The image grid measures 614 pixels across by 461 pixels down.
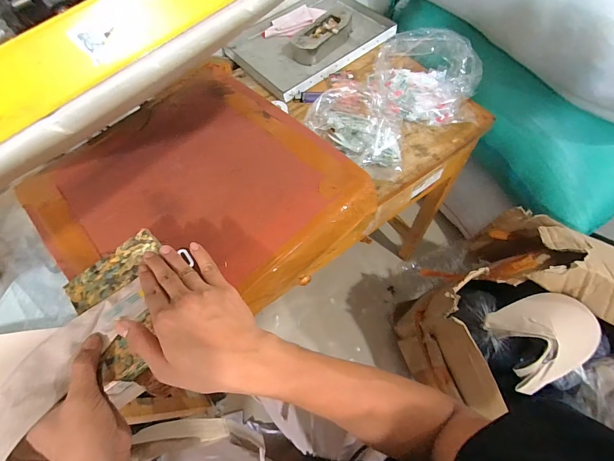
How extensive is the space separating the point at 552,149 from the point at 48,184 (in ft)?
3.67

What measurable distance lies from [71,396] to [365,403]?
10.72 inches

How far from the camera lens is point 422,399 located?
321mm

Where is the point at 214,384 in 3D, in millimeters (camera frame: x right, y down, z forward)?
(-79, 131, 270)

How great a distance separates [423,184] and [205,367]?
589mm

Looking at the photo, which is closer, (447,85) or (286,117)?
(286,117)

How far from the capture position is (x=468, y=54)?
61.5 centimetres

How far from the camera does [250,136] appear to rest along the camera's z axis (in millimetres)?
492

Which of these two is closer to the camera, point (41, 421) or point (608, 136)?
point (41, 421)

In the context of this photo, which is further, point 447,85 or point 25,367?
point 447,85

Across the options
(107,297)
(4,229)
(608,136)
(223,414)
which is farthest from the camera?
(223,414)

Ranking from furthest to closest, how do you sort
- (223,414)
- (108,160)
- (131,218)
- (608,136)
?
(223,414), (608,136), (108,160), (131,218)

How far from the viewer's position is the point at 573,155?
82.7 centimetres

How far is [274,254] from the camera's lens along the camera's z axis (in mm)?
394

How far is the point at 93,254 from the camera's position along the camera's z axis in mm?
417

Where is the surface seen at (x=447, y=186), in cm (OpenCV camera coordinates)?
(36.7, -11.5, 82.7)

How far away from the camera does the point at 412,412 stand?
0.32m

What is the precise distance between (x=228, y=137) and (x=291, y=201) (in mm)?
161

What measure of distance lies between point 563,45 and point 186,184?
80.3 cm

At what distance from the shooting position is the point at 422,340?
3.037ft

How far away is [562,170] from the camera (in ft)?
2.80

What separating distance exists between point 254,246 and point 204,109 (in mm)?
271

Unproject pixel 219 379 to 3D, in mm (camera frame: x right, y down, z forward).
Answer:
(-75, 128, 272)
